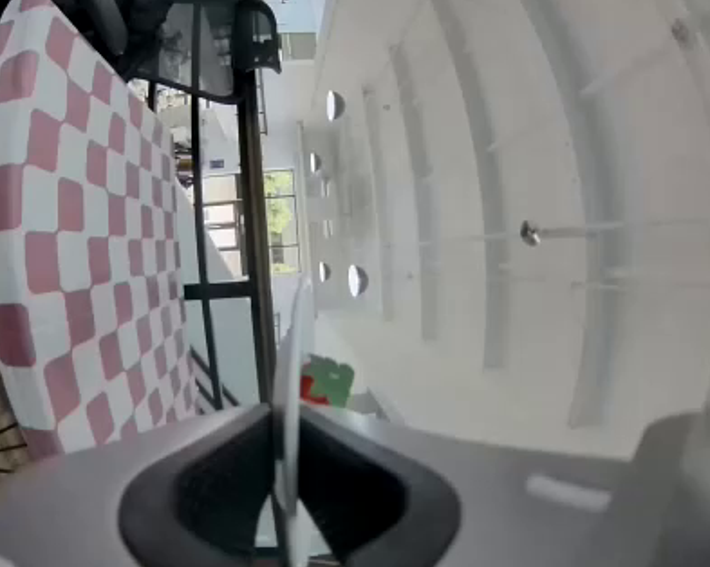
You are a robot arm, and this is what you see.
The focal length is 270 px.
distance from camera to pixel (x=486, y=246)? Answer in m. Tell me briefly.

Maybe 3.42 m.

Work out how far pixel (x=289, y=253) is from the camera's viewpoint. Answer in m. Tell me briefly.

Depth: 6.06 m.

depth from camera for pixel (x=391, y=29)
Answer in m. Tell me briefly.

I'd say 3.32 m.

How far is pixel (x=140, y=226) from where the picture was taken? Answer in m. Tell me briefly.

0.48 m or so.

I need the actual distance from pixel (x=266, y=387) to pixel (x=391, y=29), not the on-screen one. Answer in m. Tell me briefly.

About 4.93 m apart.

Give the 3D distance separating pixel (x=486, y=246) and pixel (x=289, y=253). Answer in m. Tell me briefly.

I'd say 4.09 m.

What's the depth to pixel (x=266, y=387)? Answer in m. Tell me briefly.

Roughly 0.91 m.

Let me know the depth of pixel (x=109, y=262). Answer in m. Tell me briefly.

It's roughly 0.36 m from the lens.

